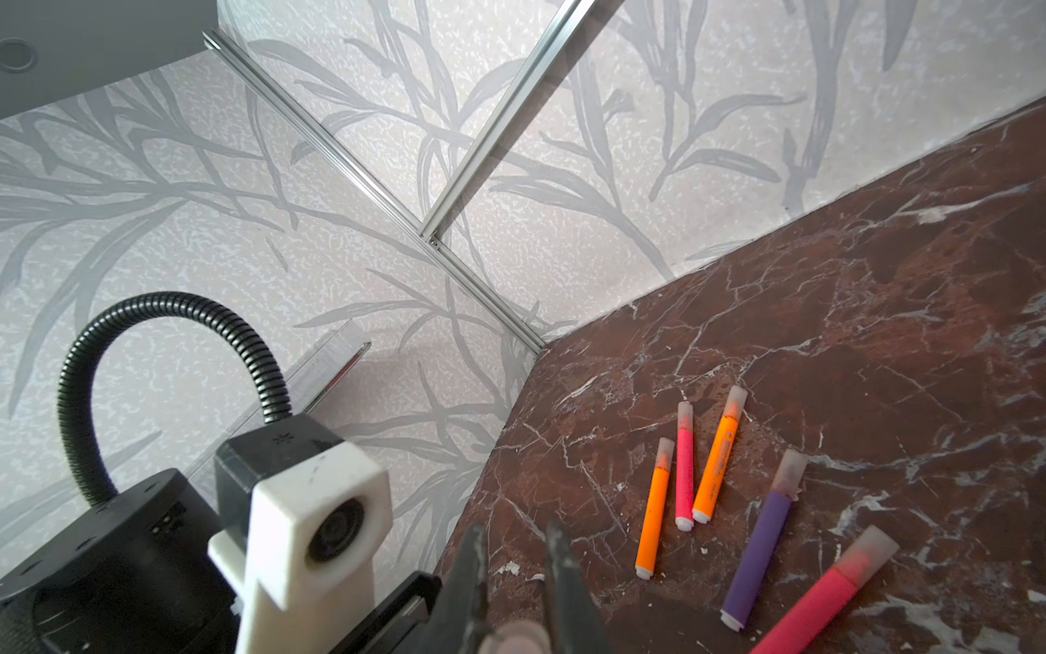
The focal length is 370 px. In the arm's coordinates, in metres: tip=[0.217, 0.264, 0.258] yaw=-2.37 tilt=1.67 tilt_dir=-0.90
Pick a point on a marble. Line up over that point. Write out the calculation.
Marble: at (873, 319)
Spot straight below the gripper: (505, 540)
Offset right in the image ≈ 0.210 m
Offset up in the image ≈ 0.236 m
Image right, in the arm's axes = (cos(yaw), sin(yaw)) = (cos(-2.37), sin(-2.37)) = (-0.717, -0.697)
Image up, in the arm's axes = (-sin(yaw), cos(yaw)) = (0.697, -0.717)
Move = offset right × image right + offset up × image up = 0.210 × (-0.717, -0.697) + 0.236 × (0.697, -0.717) = (0.014, -0.316) m
Target = tip + move = (0.217, 0.264) + (0.014, -0.316) = (0.231, -0.052) m
Distance to move = √(0.014² + (-0.316)²) = 0.316 m
Lined up already (within 0.02 m)? 0.316 ≥ 0.02, so no
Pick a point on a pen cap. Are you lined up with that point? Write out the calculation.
Pen cap: at (873, 548)
Spot straight below the gripper: (505, 540)
Offset right in the image ≈ 0.070 m
Offset up in the image ≈ 0.098 m, after correcting for the viewing angle (in raw pixels, the point is below the landing spot)
Image right, in the arm's axes = (cos(yaw), sin(yaw)) = (cos(-2.37), sin(-2.37)) = (-0.717, -0.697)
Image up, in the arm's axes = (-sin(yaw), cos(yaw)) = (0.697, -0.717)
Move = offset right × image right + offset up × image up = 0.070 × (-0.717, -0.697) + 0.098 × (0.697, -0.717) = (0.018, -0.119) m
Target = tip + move = (0.217, 0.264) + (0.018, -0.119) = (0.235, 0.145) m
Distance to move = √(0.018² + (-0.119)²) = 0.120 m
Lined up (within 0.02 m)? 0.120 ≥ 0.02, so no
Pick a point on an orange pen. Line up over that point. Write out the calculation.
Orange pen: at (659, 486)
Spot straight below the gripper: (505, 540)
Offset right in the image ≈ -0.029 m, after correcting for the viewing angle (in raw pixels, the point is right of the landing spot)
Offset up in the image ≈ 0.232 m
Image right, in the arm's axes = (cos(yaw), sin(yaw)) = (cos(-2.37), sin(-2.37)) = (-0.717, -0.697)
Image up, in the arm's axes = (-sin(yaw), cos(yaw)) = (0.697, -0.717)
Move = offset right × image right + offset up × image up = -0.029 × (-0.717, -0.697) + 0.232 × (0.697, -0.717) = (0.182, -0.146) m
Target = tip + move = (0.217, 0.264) + (0.182, -0.146) = (0.399, 0.118) m
Distance to move = √(0.182² + (-0.146)²) = 0.233 m
Lined up already (within 0.02 m)? 0.233 ≥ 0.02, so no
